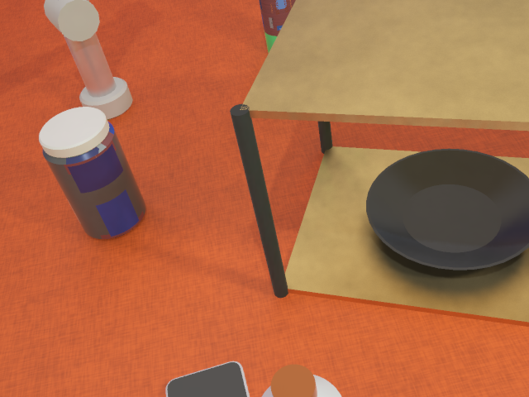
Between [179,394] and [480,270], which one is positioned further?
[480,270]

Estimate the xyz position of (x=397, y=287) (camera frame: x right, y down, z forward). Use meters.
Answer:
(0.134, 0.089, 0.596)

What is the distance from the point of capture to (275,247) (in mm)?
567

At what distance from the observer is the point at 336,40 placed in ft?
1.688

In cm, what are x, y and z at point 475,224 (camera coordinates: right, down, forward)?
(22.6, 2.8, 63.3)

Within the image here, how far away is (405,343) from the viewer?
558 mm

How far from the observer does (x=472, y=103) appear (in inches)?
16.63

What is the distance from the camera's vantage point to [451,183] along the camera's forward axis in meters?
0.682

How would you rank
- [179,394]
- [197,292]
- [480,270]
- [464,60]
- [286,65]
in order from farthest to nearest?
[197,292] > [480,270] > [179,394] > [286,65] > [464,60]

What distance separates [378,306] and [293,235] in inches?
5.33

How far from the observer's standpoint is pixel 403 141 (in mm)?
767

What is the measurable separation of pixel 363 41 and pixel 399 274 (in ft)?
0.790

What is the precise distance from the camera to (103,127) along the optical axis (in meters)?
0.642

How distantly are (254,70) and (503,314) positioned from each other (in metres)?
0.557

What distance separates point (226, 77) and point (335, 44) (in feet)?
1.500

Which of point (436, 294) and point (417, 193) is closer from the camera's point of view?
point (436, 294)

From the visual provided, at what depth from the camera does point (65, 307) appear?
65.6cm
